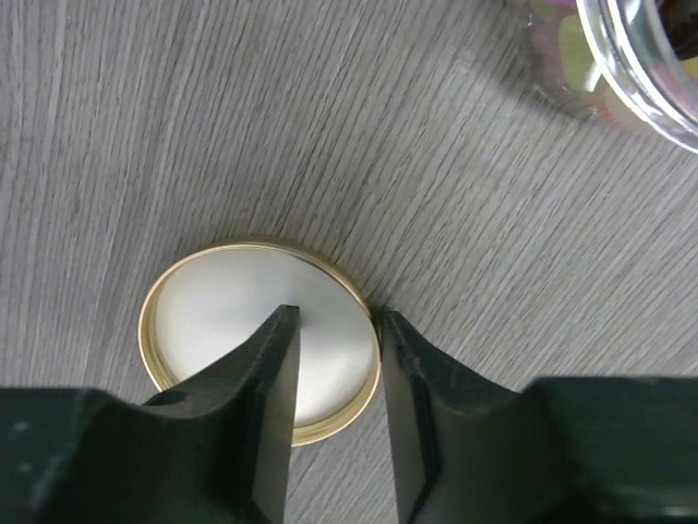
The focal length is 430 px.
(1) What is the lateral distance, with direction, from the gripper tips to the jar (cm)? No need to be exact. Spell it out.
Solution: five centimetres right
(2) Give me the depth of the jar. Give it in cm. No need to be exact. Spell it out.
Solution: seven centimetres
